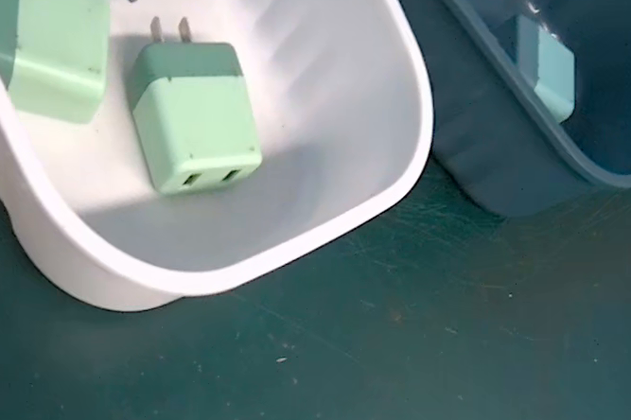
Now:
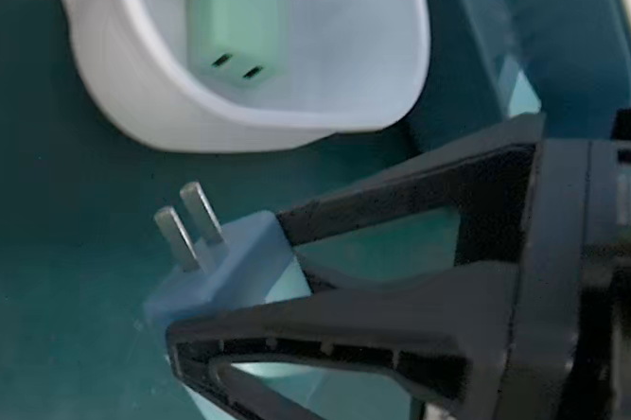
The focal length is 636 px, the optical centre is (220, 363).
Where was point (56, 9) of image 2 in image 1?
out of view
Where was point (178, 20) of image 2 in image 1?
[128, 151]
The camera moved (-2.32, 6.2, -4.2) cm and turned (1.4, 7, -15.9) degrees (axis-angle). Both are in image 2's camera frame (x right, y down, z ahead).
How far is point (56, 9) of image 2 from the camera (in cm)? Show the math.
Same point in image 1: out of view, so can't triangulate
Estimated depth ≈ 25.4 cm
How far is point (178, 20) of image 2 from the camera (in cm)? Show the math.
Same point in image 1: (128, 151)
Lens distortion: small, but non-square pixels can throw off triangulation
Estimated depth ≈ 28.4 cm
